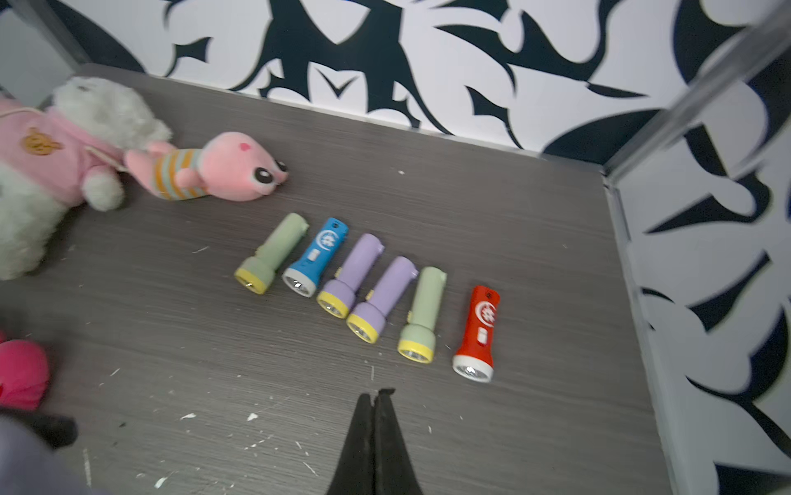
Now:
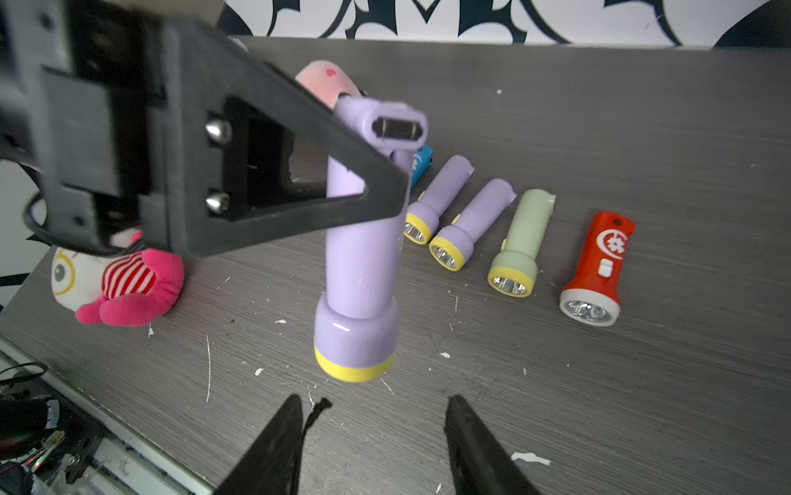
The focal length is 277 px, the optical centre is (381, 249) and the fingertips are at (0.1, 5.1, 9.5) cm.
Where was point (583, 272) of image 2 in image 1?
[467, 341]
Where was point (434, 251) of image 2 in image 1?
[351, 326]
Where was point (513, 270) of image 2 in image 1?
[417, 344]
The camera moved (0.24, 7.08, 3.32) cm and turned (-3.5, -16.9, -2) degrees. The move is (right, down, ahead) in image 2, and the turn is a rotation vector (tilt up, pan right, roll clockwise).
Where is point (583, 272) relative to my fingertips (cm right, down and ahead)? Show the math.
Same point in image 1: (467, 341)
Lens distortion: small, but non-square pixels can throw off triangulation
Depth by eye ~ 27.3 cm
Right of the camera ~ 20.0 cm
Down from the camera ~ 2.1 cm
From the fingertips = (right, down, depth) - fingertips = (20.0, 2.1, 27.3) - (0.1, 5.1, 9.5) = (19.9, -3.0, 17.8) cm
Between the fingers? no
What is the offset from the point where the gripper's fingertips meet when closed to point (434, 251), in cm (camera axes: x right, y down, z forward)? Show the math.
Same point in image 1: (351, 326)
Lens distortion: small, but non-square pixels can throw off triangulation
Depth by eye ~ 33.6 cm
Right of the camera = (x - centre x) * depth / focal length = (434 - 381) * 33.6 / 277 = 6.4 cm
Down from the camera = (y - centre y) * depth / focal length = (251 - 249) * 33.6 / 277 = 0.2 cm
From the fingertips = (right, down, depth) - fingertips = (6.4, 0.2, 33.6) - (0.1, 5.1, 9.5) = (6.3, -4.9, 24.1) cm
Between the fingers? no
